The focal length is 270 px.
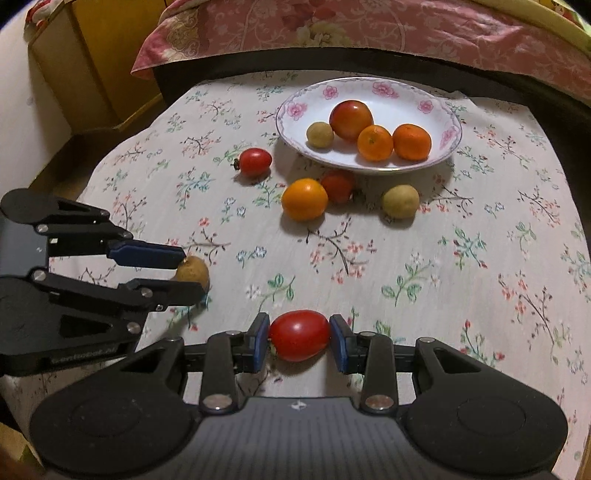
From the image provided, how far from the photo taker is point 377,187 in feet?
0.73

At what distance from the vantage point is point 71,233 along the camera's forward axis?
12.2 cm

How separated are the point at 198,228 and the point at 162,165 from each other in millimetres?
122

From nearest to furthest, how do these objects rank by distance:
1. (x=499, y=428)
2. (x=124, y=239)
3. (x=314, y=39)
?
1. (x=499, y=428)
2. (x=124, y=239)
3. (x=314, y=39)

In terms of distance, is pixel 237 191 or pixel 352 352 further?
pixel 237 191

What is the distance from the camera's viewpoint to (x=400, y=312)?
0.16 m

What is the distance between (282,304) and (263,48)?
0.38 meters

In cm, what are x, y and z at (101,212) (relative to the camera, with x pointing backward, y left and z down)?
(-15.6, 13.8, -3.1)

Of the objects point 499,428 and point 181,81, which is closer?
point 499,428

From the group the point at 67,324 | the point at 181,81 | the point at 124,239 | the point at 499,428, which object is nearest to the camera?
the point at 499,428

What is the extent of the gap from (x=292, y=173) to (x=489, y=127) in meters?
0.25

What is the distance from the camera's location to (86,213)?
14.3cm

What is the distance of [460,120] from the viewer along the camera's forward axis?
10.05 inches

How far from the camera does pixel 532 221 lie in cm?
17.7

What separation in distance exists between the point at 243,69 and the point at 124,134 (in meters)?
0.57

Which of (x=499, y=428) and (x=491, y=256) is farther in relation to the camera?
(x=491, y=256)

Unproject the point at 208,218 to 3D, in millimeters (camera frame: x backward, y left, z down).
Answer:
(-228, 77, -33)

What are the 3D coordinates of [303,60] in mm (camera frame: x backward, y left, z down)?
(-337, -8, -295)

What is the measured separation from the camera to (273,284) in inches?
7.38

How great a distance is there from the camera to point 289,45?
31.6 cm

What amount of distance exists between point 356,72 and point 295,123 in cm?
17.4

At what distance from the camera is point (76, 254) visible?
0.13 meters
